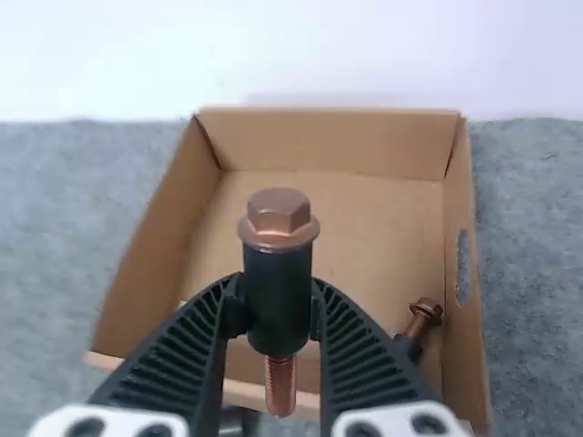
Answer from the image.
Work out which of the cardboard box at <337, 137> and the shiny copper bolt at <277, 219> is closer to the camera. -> The shiny copper bolt
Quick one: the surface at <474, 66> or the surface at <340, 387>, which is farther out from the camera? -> The surface at <474, 66>
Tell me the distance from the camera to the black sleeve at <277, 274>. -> 0.103 m
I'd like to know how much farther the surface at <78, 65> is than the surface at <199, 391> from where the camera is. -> 0.283 m
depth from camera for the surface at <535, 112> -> 0.351 m
